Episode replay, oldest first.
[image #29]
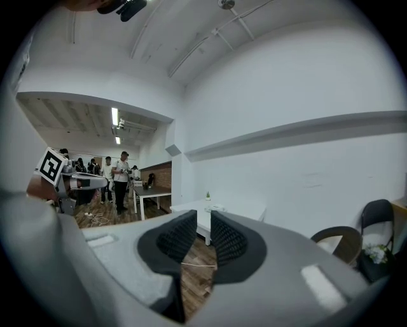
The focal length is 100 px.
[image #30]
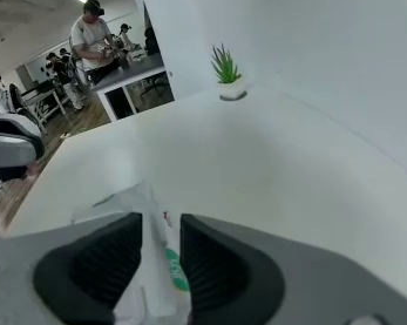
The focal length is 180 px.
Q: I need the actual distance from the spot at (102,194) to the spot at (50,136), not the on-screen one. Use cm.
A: About 398 cm
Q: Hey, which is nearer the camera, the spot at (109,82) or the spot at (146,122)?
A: The spot at (146,122)
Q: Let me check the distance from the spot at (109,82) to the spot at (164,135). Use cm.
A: About 127 cm
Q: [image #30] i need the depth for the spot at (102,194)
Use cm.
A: About 26 cm
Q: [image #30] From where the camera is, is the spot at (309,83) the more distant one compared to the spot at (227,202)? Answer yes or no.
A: Yes
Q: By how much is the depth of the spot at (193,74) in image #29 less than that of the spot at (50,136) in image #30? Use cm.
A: 116 cm
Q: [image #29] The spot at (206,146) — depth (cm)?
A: About 130 cm
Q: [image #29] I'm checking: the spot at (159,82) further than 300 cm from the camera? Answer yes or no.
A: No
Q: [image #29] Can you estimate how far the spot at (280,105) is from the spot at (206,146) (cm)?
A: About 96 cm
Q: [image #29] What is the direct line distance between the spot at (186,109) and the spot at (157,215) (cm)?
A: About 278 cm
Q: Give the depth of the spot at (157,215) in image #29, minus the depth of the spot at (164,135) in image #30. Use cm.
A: 199 cm
